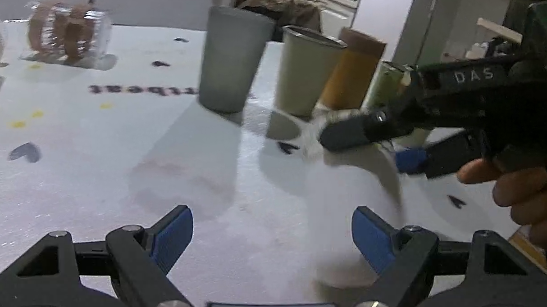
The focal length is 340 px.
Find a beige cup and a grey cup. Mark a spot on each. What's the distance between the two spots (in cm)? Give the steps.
Beige cup: at (312, 56), depth ≈ 38.8 cm
Grey cup: at (236, 37), depth ≈ 33.6 cm
Gap across the image ≈ 8.3 cm
Depth gap = 38.8 − 33.6 = 5.2 cm
Distance = √(gap across the image² + depth gap²) = √(8.3² + 5.2²) = 9.8 cm
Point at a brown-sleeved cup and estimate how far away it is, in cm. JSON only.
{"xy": [349, 82], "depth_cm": 46.9}
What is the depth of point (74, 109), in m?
0.293
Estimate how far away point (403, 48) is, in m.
1.861
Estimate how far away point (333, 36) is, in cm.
227.5
